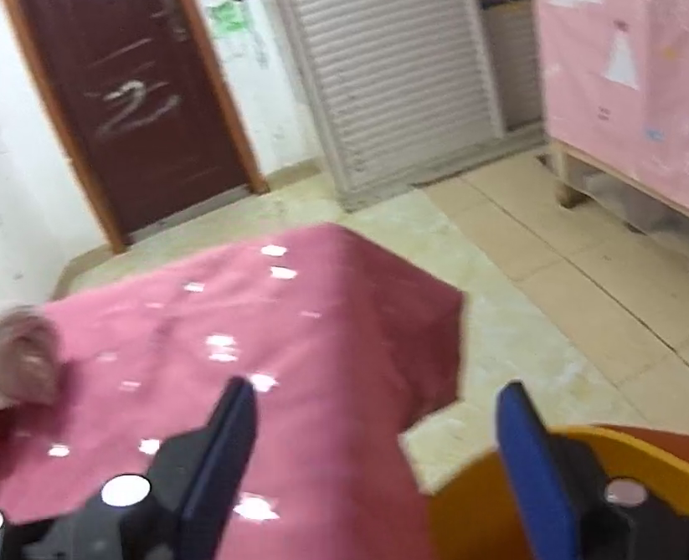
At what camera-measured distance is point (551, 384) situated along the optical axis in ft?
3.623

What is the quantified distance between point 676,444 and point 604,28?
44.41 inches

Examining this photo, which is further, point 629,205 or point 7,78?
point 7,78

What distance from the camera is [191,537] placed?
0.235ft

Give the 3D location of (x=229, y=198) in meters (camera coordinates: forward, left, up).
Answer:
(2.654, 0.607, 0.425)

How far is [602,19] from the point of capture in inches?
43.95

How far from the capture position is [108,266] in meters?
2.482

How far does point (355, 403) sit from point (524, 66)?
217.3 centimetres

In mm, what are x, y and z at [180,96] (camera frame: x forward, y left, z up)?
(2346, 819, 897)

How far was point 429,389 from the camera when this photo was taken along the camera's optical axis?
500mm

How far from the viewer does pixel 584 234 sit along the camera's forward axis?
4.987 ft

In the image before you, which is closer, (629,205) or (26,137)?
(629,205)

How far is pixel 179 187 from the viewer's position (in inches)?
101.20

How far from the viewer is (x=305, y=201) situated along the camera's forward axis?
93.08 inches

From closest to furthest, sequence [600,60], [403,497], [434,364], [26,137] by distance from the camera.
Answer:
[403,497], [434,364], [600,60], [26,137]

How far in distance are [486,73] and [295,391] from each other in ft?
6.643

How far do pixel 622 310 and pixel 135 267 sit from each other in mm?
2100

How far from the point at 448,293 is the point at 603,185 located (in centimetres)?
136.0

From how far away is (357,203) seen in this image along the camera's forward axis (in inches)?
83.43

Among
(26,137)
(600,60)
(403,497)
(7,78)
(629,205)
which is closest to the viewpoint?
(403,497)

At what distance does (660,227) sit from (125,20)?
241.5 cm

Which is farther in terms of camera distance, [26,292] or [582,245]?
[26,292]

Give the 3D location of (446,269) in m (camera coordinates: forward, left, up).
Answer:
(1.603, -0.321, 0.032)
